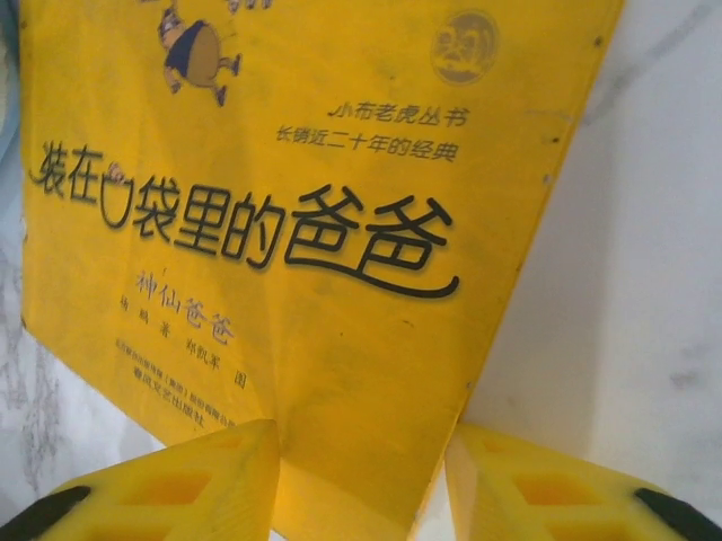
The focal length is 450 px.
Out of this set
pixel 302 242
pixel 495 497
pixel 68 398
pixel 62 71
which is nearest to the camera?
pixel 495 497

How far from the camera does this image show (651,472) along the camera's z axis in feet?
0.256

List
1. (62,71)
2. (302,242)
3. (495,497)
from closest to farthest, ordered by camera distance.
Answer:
(495,497)
(302,242)
(62,71)

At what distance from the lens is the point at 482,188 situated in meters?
0.071

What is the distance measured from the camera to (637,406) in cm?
7.7

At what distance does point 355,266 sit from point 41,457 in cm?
18.6

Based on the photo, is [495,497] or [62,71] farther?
[62,71]

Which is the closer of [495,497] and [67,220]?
[495,497]

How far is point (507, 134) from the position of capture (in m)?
0.069

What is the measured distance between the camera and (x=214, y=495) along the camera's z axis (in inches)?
2.46

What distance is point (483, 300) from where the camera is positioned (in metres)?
0.074

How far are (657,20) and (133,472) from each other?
105 millimetres

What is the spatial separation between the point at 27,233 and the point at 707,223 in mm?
178

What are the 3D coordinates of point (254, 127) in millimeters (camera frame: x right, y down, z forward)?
(-22, -30, 91)

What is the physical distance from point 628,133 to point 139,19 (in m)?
0.107

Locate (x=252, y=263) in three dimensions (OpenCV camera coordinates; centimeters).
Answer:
(-2.3, -0.2, 9.5)

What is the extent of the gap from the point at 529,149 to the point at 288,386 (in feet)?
0.214

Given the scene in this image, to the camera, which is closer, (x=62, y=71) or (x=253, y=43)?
(x=253, y=43)

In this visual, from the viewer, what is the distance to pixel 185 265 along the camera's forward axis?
106 mm

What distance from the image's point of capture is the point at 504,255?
71 mm

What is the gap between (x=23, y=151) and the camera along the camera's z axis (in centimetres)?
14.1

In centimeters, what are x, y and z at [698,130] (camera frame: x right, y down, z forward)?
(5.1, -2.2, 6.6)

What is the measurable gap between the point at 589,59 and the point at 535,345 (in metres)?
0.049
